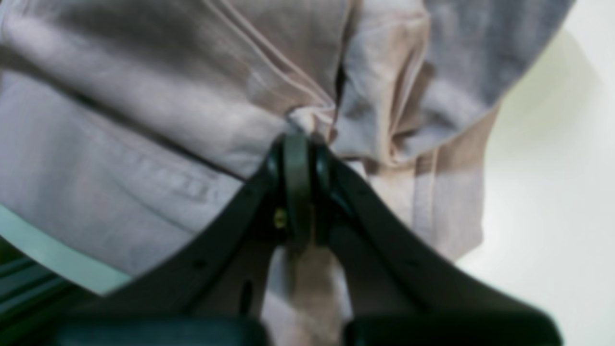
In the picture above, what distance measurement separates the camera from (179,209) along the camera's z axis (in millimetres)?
122

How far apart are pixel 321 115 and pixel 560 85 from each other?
96mm

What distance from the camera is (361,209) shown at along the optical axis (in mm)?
75

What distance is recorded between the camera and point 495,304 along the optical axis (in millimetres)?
48

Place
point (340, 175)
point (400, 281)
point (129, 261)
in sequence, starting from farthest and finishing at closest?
point (129, 261), point (340, 175), point (400, 281)

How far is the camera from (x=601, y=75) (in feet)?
0.333

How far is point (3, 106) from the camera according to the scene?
0.402 feet

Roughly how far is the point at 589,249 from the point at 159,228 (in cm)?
19.0

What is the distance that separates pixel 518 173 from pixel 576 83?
0.041 metres

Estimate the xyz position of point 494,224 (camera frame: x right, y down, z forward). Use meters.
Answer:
(0.080, 0.022, 0.111)

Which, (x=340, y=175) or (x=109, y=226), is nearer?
(x=340, y=175)

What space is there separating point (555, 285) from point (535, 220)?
30mm

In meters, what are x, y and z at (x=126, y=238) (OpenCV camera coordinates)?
(-0.087, 0.031, 0.126)

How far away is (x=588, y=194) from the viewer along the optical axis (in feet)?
0.350

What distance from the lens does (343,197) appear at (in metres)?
0.084

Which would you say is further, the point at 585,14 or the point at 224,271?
the point at 585,14

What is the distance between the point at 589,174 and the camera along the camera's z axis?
106mm

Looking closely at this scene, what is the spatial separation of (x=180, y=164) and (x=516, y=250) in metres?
0.152

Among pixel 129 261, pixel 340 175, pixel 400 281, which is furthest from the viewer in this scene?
pixel 129 261

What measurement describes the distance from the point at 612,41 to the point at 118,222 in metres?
0.225

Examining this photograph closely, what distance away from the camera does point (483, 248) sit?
112 mm

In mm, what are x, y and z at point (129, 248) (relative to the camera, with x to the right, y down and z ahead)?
(-85, 36, 126)
